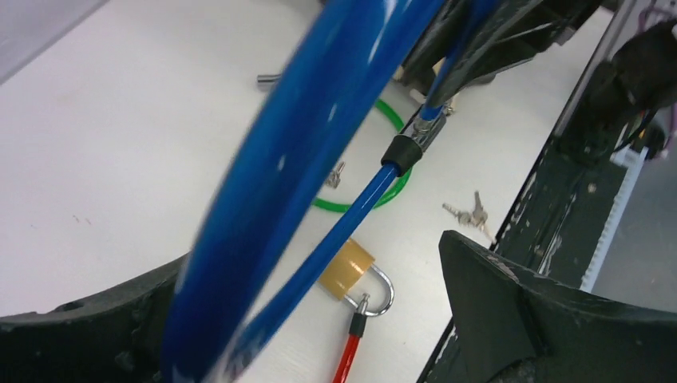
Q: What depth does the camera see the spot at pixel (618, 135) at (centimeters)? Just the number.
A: 50.2
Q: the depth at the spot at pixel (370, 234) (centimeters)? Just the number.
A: 44.8
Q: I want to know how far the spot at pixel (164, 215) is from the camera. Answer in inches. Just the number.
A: 17.4
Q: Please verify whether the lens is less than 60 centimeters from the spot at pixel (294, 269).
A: yep
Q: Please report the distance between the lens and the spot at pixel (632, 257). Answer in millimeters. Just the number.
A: 452
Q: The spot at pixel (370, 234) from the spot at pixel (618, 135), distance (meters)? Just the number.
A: 0.397
